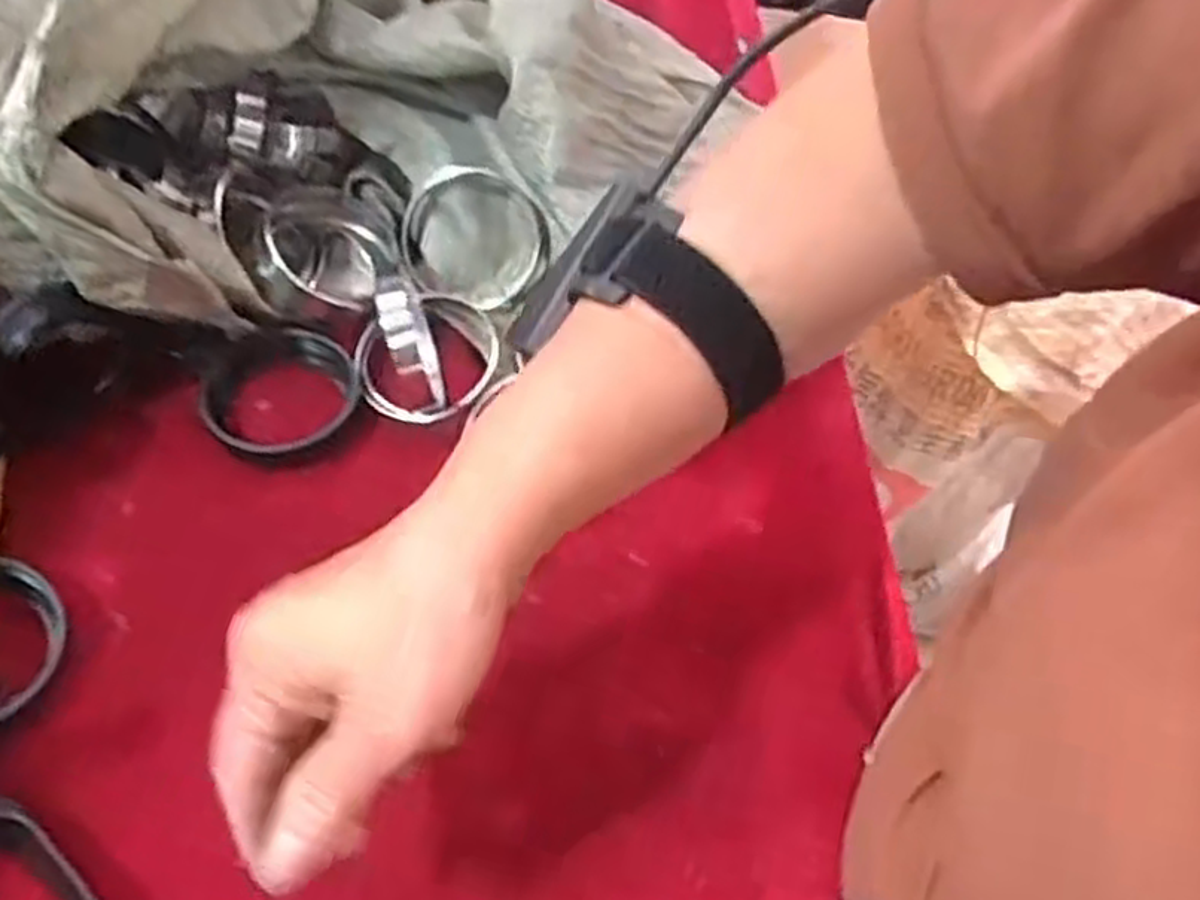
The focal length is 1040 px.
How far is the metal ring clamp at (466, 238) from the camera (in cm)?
53.3
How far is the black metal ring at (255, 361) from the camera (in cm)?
49.1
